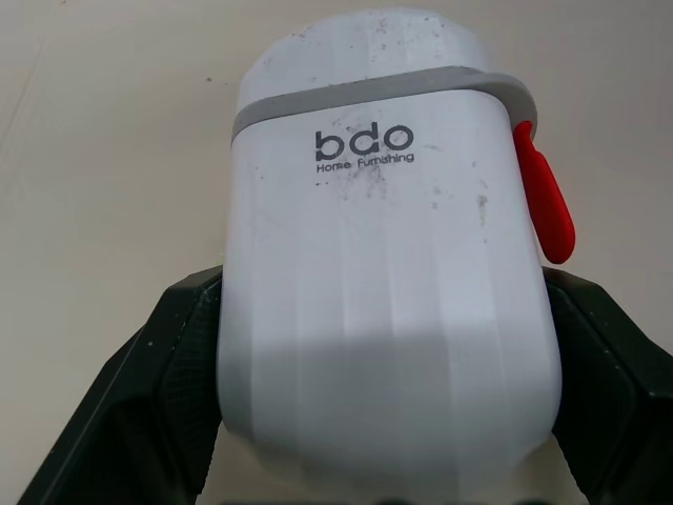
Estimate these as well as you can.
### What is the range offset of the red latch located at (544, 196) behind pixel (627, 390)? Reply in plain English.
By about 2.7 centimeters.

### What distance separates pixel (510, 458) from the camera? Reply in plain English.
Roughly 6.5 centimeters.

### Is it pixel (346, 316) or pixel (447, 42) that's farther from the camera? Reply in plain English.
It would be pixel (447, 42).

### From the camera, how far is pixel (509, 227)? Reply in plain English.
Close to 7.0 centimeters.

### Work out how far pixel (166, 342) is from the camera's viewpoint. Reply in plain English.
About 6.6 centimeters.

